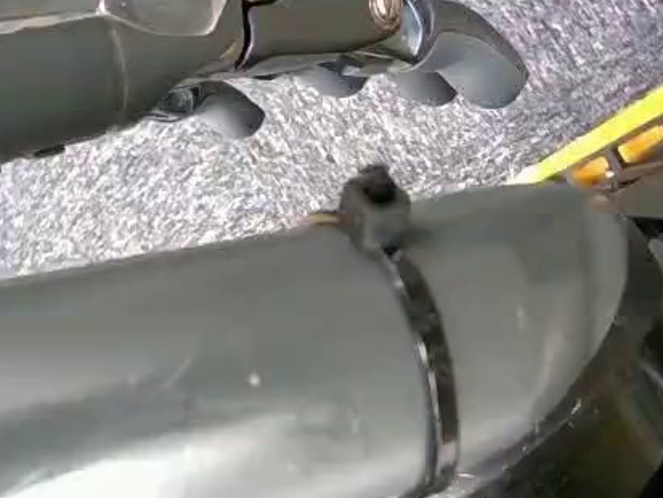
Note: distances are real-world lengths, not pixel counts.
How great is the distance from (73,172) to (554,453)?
844 mm

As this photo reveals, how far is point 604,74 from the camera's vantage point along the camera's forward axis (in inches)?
21.43

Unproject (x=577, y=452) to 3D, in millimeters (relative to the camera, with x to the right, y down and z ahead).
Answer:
(32, 26, 88)

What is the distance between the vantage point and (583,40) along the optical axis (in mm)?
545

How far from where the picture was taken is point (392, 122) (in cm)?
63.9

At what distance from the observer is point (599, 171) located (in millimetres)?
549

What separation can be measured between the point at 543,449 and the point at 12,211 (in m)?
0.949

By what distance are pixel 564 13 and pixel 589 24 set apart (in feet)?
0.073

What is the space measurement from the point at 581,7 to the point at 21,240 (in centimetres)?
74.6

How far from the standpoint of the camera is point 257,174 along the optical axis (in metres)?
0.723

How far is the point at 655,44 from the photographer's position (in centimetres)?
52.2

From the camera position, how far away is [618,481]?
90mm

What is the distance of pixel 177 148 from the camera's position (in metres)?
0.764

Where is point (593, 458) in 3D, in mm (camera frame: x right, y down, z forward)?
(34, 28, 89)

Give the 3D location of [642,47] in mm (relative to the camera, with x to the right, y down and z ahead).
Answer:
(240, -155, 527)

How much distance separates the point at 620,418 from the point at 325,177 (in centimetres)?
60.3

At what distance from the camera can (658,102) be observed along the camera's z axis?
1.738 ft
